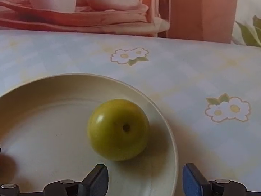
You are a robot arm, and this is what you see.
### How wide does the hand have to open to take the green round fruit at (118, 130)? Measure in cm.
About 4.5 centimeters, judging by the image.

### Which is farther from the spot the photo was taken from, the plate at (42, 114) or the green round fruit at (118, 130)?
The plate is further away.

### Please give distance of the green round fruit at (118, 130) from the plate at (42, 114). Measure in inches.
Close to 4.1 inches.

